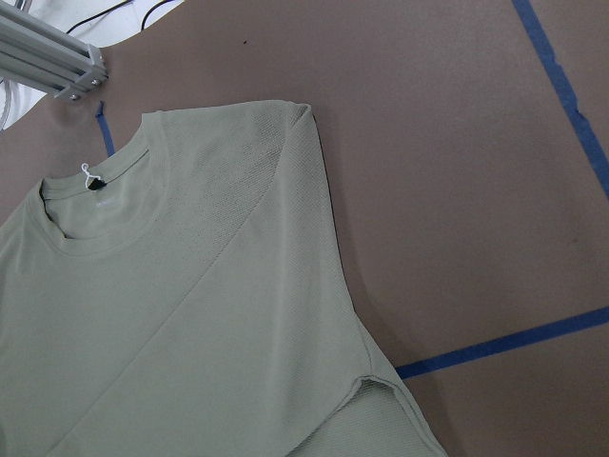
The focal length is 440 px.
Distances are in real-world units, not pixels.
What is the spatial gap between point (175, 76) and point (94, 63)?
0.288ft

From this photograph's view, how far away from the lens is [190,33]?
0.44m

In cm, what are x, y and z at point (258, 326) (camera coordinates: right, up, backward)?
(-4.2, -8.7, -38.8)

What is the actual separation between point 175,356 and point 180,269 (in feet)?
0.27

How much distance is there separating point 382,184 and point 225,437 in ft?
0.86

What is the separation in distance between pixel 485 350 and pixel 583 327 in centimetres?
6.5

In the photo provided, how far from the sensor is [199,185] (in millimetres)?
425

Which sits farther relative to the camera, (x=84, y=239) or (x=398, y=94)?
(x=84, y=239)

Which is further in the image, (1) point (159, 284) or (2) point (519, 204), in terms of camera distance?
(1) point (159, 284)

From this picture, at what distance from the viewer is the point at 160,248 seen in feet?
1.44

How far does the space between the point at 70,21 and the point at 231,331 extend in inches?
22.36

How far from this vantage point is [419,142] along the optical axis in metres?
0.35

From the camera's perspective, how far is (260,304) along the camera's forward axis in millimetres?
389

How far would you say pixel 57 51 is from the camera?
41.9 cm

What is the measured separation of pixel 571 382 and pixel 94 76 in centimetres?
50.9

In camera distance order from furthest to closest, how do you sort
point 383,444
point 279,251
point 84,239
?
1. point 84,239
2. point 279,251
3. point 383,444

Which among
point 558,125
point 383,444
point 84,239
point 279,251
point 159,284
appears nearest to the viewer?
point 558,125

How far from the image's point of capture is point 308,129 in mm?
380

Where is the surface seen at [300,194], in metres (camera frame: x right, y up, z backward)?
(-0.005, 0.028, -0.380)

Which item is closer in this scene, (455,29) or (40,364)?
(455,29)

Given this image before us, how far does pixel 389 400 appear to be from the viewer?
1.110 feet

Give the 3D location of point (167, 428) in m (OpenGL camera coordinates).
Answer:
(-0.131, -0.192, -0.419)

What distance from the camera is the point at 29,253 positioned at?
0.51 metres
